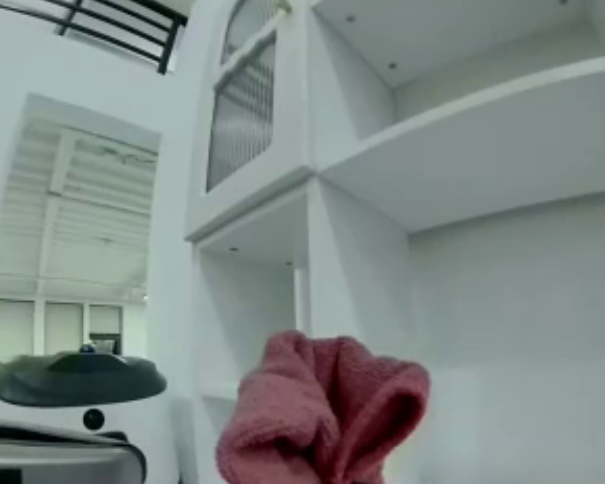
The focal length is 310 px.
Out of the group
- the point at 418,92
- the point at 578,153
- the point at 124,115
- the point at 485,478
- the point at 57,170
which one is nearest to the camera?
the point at 578,153

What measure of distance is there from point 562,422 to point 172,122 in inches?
86.24

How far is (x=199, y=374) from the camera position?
47.0cm

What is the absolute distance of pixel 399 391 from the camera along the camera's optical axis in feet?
0.281

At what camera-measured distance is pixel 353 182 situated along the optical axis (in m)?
0.383

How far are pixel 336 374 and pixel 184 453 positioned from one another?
122.3 cm

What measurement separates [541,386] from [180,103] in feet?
6.945

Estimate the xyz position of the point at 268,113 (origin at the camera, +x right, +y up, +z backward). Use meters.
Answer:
(-0.049, 0.182, -0.457)

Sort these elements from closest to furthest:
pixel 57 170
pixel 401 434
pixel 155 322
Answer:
pixel 401 434, pixel 155 322, pixel 57 170

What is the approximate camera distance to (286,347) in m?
0.115

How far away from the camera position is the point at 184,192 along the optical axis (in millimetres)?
1432

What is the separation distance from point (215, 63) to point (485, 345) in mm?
736

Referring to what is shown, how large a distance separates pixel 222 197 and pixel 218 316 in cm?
19.9

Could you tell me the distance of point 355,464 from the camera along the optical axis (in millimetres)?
80

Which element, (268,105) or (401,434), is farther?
(268,105)

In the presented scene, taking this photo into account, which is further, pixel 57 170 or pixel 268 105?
pixel 57 170

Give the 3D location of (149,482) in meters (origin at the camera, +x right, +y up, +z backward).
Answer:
(-0.429, -0.599, -0.625)

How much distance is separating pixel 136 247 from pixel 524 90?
14.517ft

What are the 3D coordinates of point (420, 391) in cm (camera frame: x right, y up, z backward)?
(3.7, -4.5, -8.6)

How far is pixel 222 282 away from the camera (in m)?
0.553

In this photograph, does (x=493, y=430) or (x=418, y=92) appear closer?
(x=493, y=430)

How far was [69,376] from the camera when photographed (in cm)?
61.7

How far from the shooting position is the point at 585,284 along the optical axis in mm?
331
